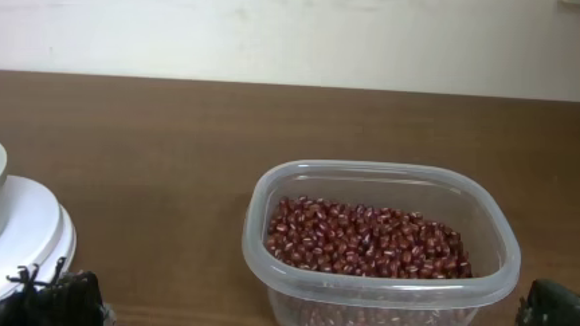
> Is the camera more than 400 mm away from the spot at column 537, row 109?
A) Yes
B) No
A
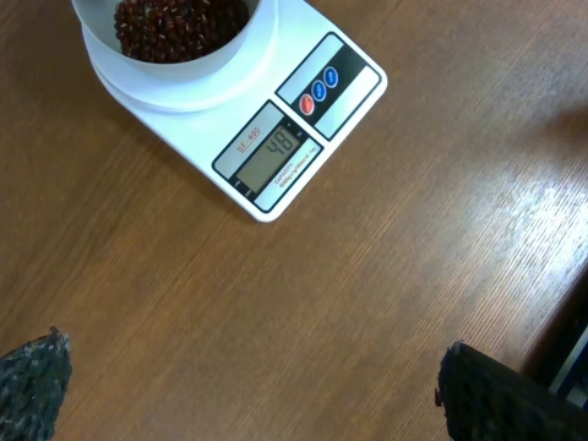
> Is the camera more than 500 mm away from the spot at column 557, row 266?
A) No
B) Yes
A
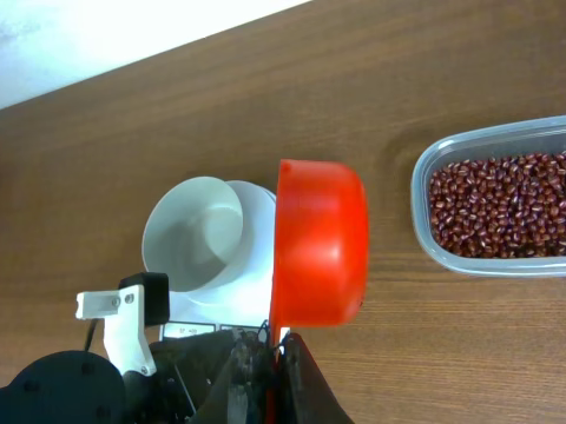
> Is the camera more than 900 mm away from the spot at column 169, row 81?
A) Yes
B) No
B
